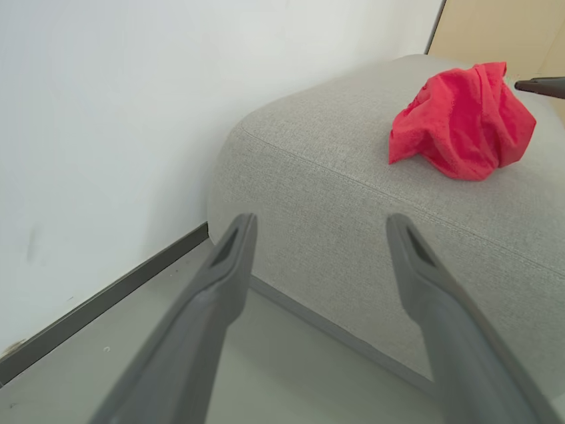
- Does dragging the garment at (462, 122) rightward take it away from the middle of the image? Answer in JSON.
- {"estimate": "yes"}
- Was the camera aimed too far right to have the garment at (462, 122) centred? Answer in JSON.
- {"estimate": "no"}
